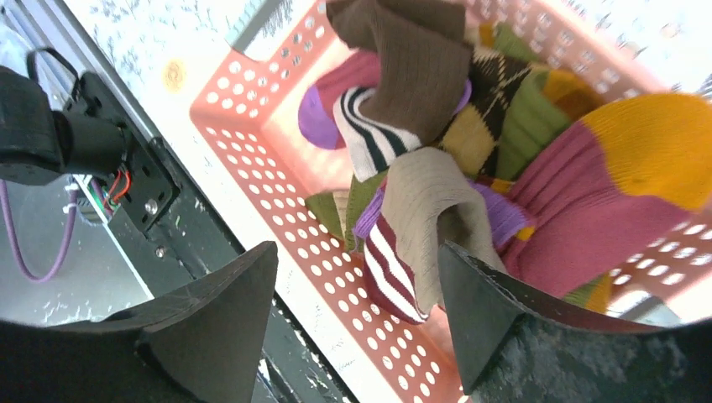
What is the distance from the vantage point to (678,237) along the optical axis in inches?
7.74

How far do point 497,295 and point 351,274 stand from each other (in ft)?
0.628

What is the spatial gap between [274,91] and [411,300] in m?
0.207

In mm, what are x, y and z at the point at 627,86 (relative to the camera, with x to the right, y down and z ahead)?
(129, -57, 172)

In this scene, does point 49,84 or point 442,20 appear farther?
point 49,84

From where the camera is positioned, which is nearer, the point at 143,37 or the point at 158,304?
the point at 158,304

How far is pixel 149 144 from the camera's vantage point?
15.44 inches

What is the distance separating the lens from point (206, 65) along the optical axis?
1.192 ft

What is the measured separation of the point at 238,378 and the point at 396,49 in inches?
6.35

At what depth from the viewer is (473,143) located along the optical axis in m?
0.228

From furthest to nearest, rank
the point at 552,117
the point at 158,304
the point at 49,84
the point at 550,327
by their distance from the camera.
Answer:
the point at 49,84
the point at 552,117
the point at 158,304
the point at 550,327

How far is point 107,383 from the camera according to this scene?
0.054 metres

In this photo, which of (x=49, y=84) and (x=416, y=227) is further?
(x=49, y=84)

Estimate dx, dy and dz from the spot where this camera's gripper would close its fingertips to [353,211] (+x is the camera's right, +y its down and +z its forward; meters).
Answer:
(-0.003, -0.014, 0.110)

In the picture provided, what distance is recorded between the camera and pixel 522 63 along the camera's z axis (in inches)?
8.25

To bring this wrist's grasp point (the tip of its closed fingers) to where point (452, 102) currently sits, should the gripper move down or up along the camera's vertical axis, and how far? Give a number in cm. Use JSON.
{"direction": "up", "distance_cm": 7.6}

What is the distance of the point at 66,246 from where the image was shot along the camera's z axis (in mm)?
444

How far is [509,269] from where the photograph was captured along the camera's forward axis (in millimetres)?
214

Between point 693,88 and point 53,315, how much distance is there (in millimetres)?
683

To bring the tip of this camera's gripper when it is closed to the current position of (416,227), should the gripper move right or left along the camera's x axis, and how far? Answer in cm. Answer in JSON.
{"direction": "right", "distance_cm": 3.0}

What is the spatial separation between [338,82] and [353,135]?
0.041m

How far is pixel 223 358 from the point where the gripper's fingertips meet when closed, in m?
0.071

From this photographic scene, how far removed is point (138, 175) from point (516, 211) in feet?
1.230

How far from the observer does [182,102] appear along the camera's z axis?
376 millimetres

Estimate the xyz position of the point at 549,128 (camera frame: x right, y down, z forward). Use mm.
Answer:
(102, -42, 194)

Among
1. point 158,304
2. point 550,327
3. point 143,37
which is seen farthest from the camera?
point 143,37

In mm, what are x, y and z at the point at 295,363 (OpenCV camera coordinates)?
(-59, 146, 333)
